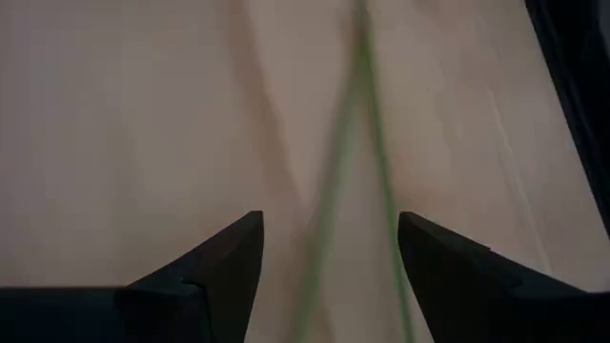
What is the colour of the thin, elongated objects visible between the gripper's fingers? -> Green
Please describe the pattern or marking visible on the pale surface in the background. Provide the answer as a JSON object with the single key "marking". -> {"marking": "faint darker streaks"}
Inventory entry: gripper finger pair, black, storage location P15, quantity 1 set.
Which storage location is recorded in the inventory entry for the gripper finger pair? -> P15
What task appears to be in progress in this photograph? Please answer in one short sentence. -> The gripper appears to be positioned to grasp or handle thin, stem-like strands.
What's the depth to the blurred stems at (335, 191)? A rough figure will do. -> 152 mm.
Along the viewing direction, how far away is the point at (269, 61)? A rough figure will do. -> 154 mm.
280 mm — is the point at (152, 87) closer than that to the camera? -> Yes.
